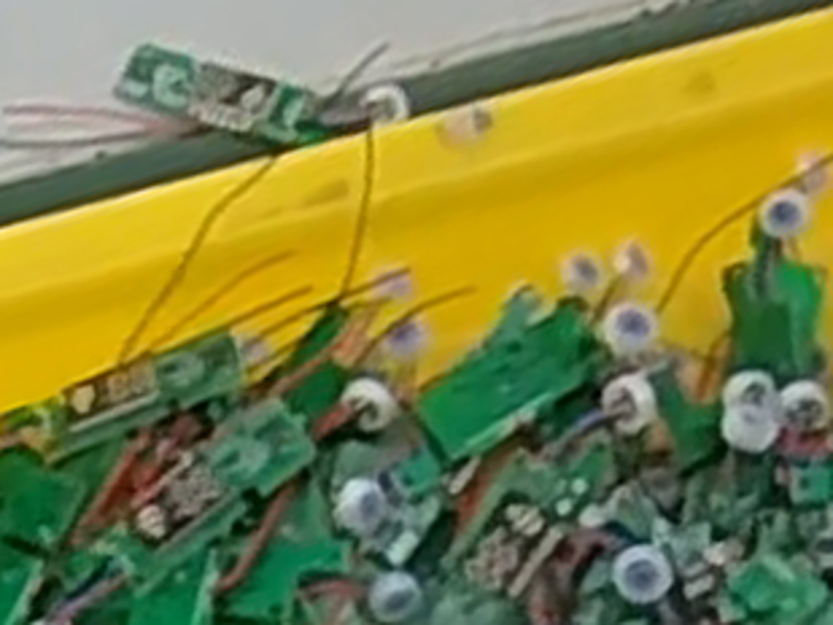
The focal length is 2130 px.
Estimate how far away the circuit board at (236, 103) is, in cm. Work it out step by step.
Endpoints: (121, 70), (331, 128)
Actual span ≈ 3.8 cm
Span in pixels = √((331 − 121)² + (128 − 70)²) = 218 px
Distance from the camera = focal length × actual span / span in pixels = 2130 × 3.8 / 218 = 37.1 cm
